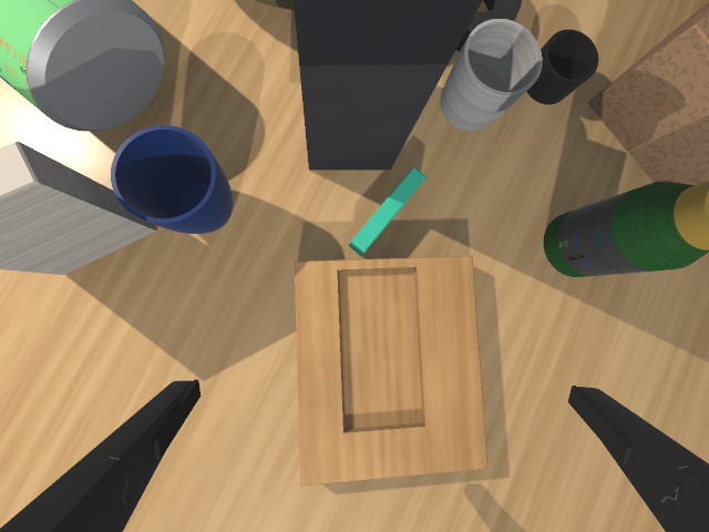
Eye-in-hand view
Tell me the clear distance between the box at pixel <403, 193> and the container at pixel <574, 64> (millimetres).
106
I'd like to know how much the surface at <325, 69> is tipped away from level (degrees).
90
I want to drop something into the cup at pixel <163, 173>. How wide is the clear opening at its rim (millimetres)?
41
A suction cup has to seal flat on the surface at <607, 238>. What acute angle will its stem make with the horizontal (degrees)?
0
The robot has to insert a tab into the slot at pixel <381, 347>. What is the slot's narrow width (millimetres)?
47
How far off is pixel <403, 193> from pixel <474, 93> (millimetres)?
68
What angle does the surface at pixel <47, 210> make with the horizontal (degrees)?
90
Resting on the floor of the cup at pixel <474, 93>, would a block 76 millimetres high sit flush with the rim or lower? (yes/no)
No.
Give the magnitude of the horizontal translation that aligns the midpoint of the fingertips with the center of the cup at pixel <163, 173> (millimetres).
123
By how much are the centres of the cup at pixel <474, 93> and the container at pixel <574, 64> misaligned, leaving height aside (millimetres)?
62
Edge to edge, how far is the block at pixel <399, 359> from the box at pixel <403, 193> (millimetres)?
4
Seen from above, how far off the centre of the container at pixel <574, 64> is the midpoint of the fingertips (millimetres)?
229
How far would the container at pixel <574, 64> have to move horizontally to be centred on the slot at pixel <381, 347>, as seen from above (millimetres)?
220
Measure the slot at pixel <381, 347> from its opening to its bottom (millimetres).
6
